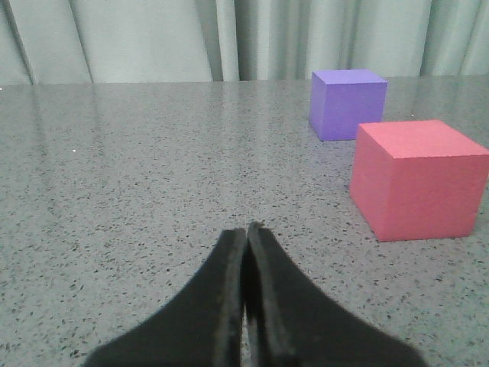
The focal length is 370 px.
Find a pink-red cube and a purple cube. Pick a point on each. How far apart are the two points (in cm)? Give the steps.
Pink-red cube: pixel (420, 176), depth ≈ 22.1 cm
Purple cube: pixel (347, 97), depth ≈ 36.8 cm
Offset in the image plane ≈ 7.3 cm
Depth offset = 36.8 - 22.1 = 14.7 cm
Straight-line distance = √(offset in the image plane² + depth offset²) = √(7.3² + 14.7²) = 16.4 cm
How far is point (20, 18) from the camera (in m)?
0.564
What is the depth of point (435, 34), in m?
0.627
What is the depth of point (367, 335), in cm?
6.2
